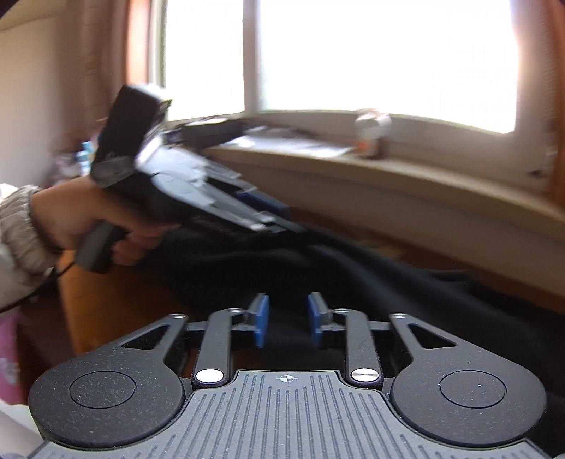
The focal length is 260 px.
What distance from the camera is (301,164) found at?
1.405ft

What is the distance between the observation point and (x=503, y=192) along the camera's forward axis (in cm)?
24.0

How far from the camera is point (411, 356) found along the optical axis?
0.06m

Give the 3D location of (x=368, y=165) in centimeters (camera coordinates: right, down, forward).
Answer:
(12.1, -10.5, 34.8)

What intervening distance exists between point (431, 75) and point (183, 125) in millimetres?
582

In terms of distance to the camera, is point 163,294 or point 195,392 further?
point 163,294

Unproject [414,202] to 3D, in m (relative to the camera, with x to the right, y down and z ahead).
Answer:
(0.196, -0.056, 0.354)

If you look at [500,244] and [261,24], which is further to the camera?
[261,24]

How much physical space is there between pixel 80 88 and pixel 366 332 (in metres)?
1.98

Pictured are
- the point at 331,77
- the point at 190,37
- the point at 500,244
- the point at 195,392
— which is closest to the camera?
the point at 195,392

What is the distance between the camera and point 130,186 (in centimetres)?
17.6

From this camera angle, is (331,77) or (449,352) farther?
(331,77)

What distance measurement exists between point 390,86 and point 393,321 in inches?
18.95

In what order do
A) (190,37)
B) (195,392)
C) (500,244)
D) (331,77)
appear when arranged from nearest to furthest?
(195,392)
(500,244)
(331,77)
(190,37)

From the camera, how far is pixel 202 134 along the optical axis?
1.812 ft

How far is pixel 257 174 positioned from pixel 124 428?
0.53 metres

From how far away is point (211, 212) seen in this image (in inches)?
6.77

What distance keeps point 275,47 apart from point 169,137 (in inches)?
16.18

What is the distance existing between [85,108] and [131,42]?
629 millimetres

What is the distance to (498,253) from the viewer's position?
27.9 centimetres

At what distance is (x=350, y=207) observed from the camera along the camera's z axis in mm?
436

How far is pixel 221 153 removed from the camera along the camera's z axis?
21.93 inches

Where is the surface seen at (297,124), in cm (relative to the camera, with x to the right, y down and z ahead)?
(3.5, -25.6, 55.1)
